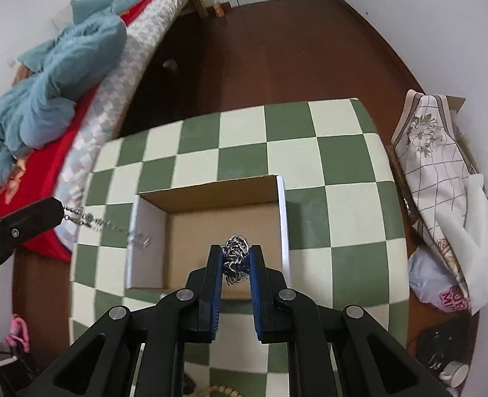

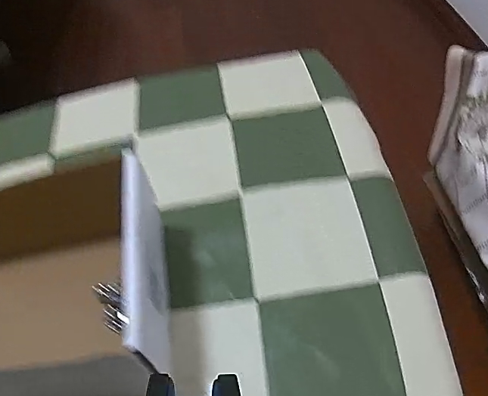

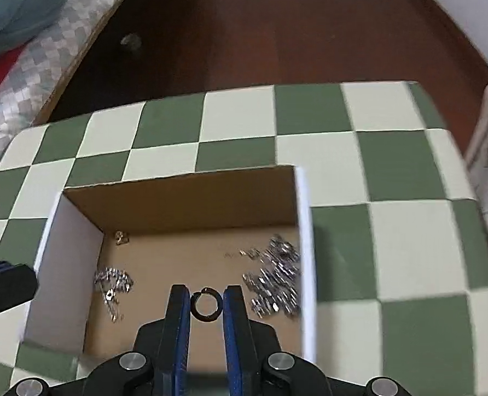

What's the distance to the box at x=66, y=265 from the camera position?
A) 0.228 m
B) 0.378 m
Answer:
A) 0.228 m
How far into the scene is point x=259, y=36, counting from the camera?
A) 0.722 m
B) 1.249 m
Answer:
B) 1.249 m
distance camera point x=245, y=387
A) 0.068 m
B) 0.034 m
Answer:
A) 0.068 m
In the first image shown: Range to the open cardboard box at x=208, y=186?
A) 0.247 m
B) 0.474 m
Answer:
A) 0.247 m
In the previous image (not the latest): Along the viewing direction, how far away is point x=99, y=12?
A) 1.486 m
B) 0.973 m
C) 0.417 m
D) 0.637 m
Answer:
A) 1.486 m
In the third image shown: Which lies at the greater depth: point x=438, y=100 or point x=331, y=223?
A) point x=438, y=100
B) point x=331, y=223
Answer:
A) point x=438, y=100
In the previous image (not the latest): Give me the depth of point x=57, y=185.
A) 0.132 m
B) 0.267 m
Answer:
B) 0.267 m
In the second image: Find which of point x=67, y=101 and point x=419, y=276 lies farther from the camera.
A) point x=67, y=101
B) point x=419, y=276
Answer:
A) point x=67, y=101
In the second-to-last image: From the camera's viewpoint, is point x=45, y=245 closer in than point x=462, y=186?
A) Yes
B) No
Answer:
A) Yes
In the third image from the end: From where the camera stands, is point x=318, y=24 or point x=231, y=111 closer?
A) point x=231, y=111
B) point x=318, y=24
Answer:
A) point x=231, y=111
